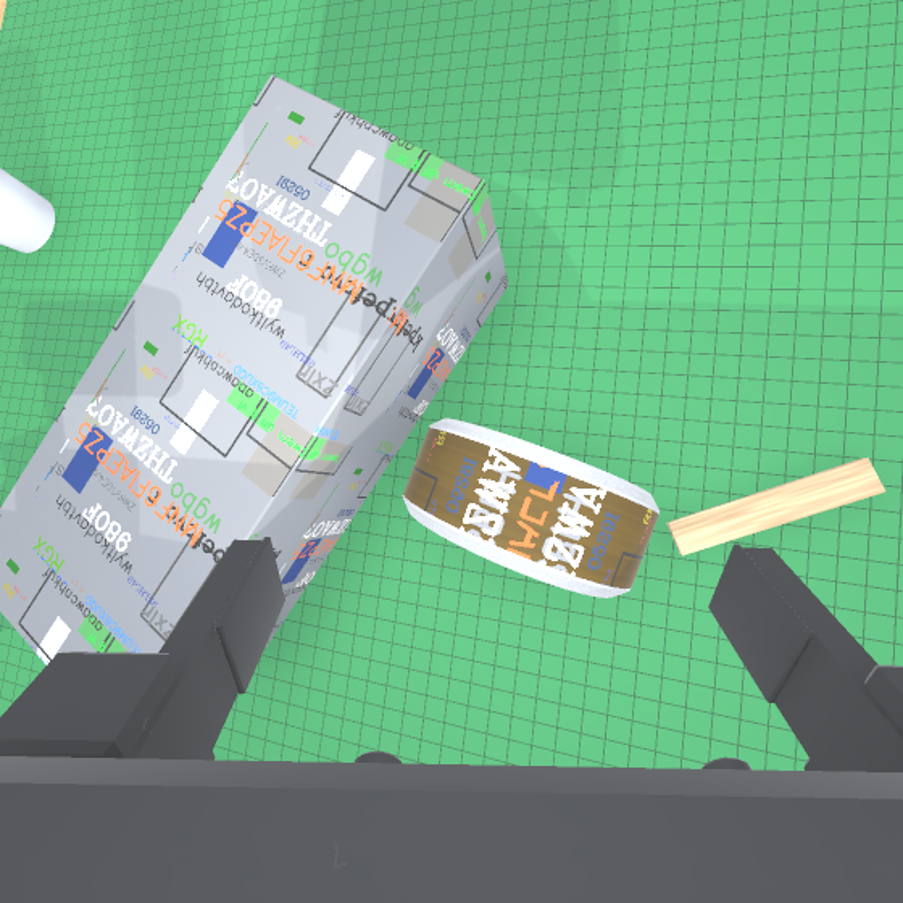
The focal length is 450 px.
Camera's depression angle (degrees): 75
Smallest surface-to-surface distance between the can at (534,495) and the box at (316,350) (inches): 1
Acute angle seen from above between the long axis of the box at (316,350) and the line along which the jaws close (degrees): 56
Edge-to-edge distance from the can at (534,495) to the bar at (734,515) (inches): 1
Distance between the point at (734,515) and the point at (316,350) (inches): 7
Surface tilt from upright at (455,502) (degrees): 67
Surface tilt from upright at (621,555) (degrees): 39
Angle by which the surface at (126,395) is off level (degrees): 0
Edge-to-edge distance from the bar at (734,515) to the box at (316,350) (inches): 5
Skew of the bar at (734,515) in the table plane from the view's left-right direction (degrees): 20
